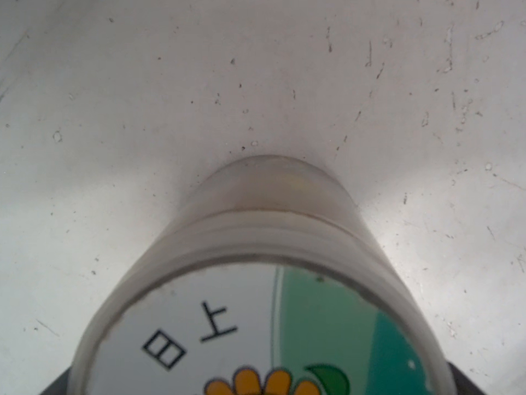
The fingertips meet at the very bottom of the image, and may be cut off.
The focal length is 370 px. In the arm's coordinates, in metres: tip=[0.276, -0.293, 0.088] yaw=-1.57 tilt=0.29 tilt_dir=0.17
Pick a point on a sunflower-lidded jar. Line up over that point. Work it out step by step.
Sunflower-lidded jar: at (260, 379)
Going straight down, the gripper lands at: (265, 382)
Offset right in the picture ≈ -0.001 m
Offset up in the picture ≈ 0.015 m
Picture right, in the arm's axes = (cos(yaw), sin(yaw)) = (cos(-1.57), sin(-1.57)) = (0.001, -1.000)
Picture up, in the arm's axes = (-sin(yaw), cos(yaw)) = (1.000, 0.001)
Move = offset right · picture right + offset up · picture up = -0.001 · (0.001, -1.000) + 0.015 · (1.000, 0.001) = (0.015, 0.001) m
Target = tip + move = (0.276, -0.293) + (0.015, 0.001) = (0.291, -0.292) m
Length of the move = √(0.015² + 0.001²) = 0.015 m
Lined up before the move (within 0.02 m)? 0.015 < 0.02, so yes
